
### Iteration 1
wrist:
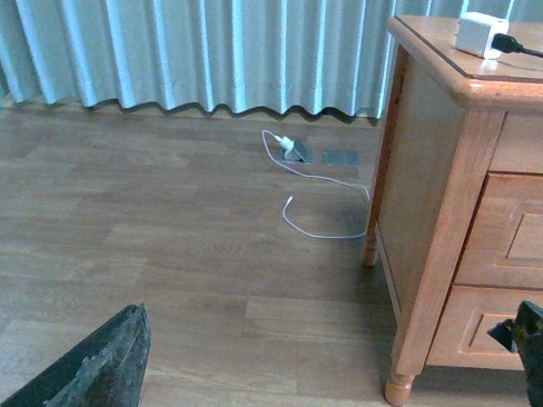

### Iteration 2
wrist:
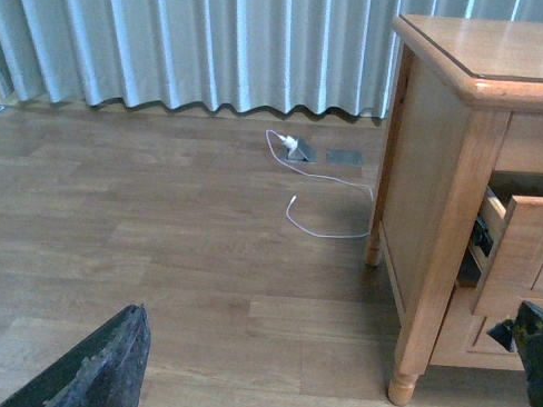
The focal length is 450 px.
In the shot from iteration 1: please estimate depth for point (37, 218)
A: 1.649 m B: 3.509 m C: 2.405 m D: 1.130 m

D

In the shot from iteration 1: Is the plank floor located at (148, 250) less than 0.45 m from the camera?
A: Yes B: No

B

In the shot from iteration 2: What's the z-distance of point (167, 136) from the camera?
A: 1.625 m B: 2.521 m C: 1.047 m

A

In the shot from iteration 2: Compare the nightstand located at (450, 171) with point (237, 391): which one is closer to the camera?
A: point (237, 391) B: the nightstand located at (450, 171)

B

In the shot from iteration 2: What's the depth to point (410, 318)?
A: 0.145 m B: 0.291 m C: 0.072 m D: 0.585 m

D

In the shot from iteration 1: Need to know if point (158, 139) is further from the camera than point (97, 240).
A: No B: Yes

B

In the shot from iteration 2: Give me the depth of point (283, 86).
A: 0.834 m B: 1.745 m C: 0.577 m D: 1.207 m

B

